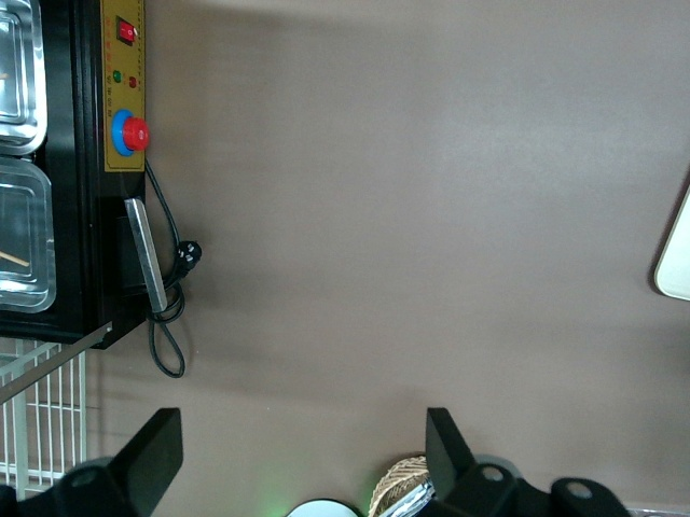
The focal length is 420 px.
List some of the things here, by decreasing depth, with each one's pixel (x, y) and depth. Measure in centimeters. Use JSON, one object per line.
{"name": "white wire rack", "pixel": [43, 435], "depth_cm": 70.5}
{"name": "woven wicker basket", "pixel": [410, 473], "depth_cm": 64.4}
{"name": "clear plastic container", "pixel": [27, 263], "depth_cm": 47.9}

